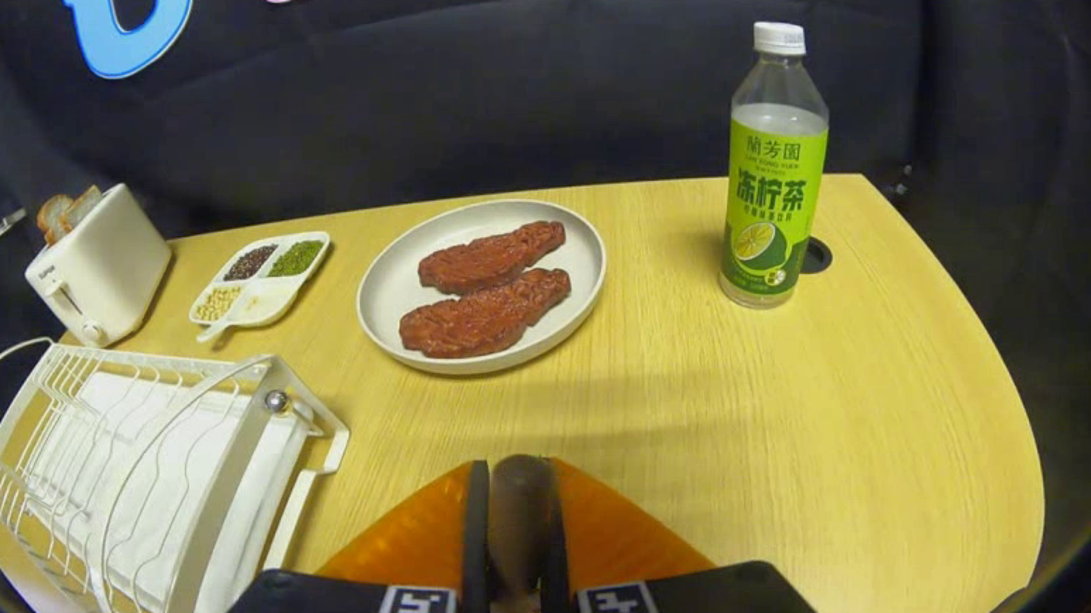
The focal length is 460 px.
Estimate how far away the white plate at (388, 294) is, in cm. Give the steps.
True span ≈ 19.8 cm
Opposite edges: (360, 323), (604, 253)
Span in pixels = √((604 - 360)² + (323 - 253)²) = 254 px
Distance from the camera = focal length × true span / span in pixels = 460 × 19.8 / 254 = 35.9 cm
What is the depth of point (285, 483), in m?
0.235
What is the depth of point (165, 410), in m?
0.314
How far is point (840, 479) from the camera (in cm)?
18.3
